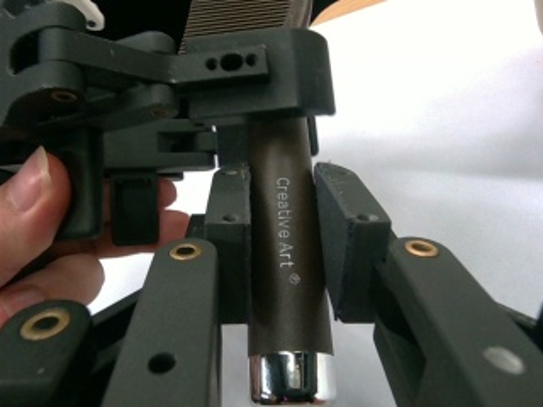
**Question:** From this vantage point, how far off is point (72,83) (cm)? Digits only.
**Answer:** 7.8

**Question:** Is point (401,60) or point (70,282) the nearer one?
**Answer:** point (70,282)

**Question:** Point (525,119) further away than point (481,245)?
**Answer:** yes

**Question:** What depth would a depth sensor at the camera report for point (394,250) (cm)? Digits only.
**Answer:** 7.0

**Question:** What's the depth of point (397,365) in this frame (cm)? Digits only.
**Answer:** 6.7

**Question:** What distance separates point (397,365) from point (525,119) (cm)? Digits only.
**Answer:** 16.5

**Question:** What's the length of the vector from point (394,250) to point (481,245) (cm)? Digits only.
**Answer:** 10.2

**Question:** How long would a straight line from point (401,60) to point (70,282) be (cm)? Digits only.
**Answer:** 26.6

